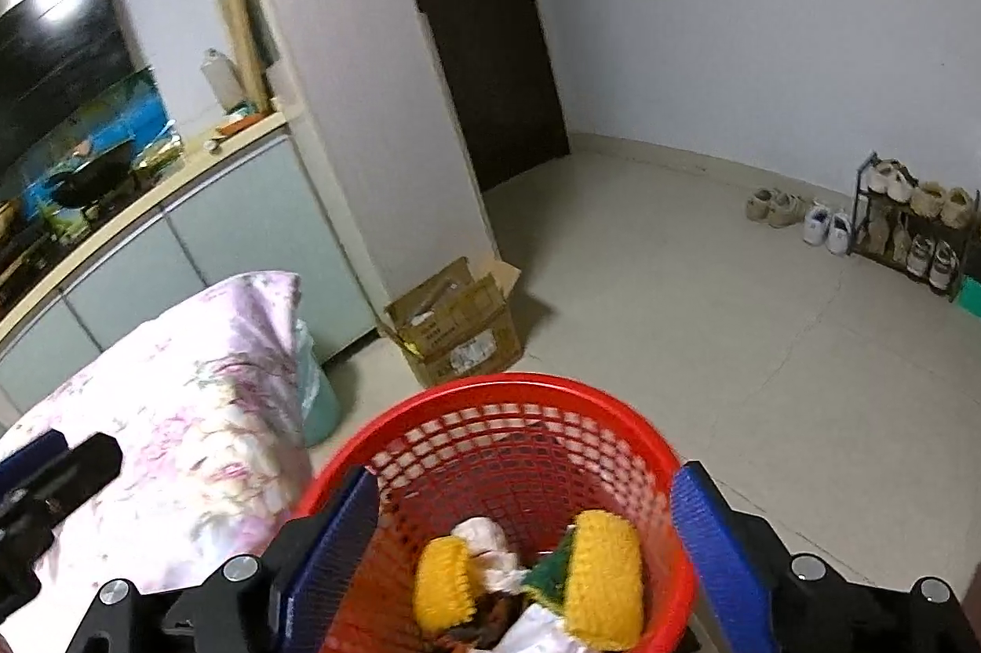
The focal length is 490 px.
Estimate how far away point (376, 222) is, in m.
1.03
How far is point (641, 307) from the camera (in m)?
1.31
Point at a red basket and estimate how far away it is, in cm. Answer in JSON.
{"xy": [519, 449], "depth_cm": 29.8}
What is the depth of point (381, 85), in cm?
88.7
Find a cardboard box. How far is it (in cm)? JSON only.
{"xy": [453, 328], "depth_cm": 110.2}
